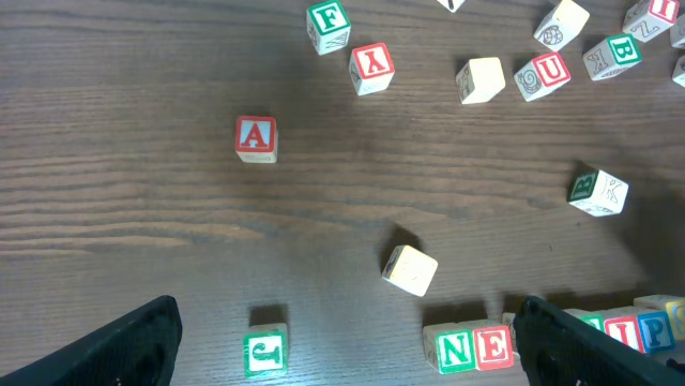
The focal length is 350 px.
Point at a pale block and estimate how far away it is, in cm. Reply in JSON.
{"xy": [482, 82], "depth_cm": 30.6}
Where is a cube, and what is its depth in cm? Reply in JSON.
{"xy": [371, 68], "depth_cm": 29.7}
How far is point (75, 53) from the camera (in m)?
0.30
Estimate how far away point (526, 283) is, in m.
0.31
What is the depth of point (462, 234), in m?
0.31
